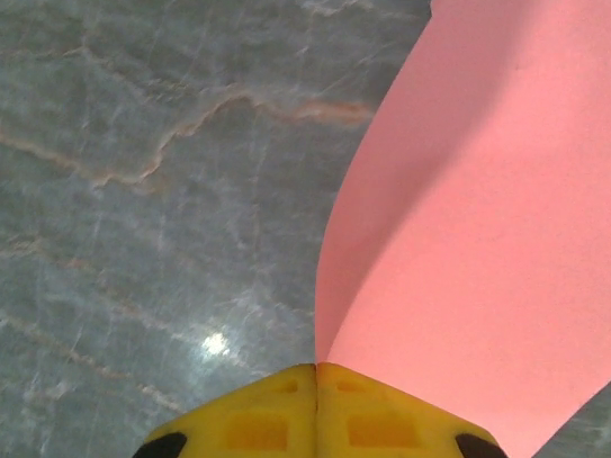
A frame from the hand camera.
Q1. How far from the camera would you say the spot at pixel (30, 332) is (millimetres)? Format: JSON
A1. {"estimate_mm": 159}

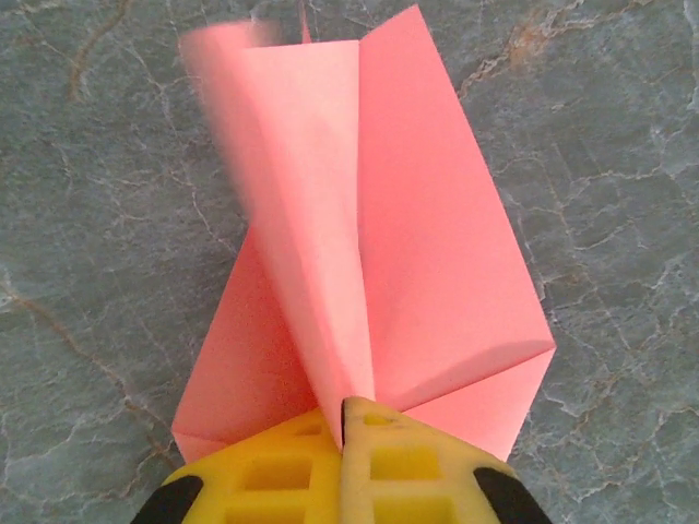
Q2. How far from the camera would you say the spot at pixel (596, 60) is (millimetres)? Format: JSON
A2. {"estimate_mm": 134}

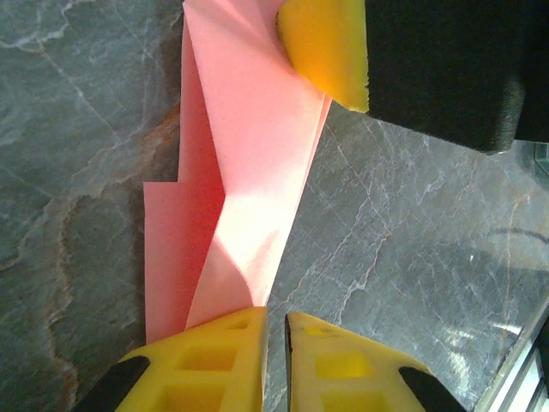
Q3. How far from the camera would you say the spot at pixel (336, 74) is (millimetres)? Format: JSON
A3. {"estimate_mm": 87}

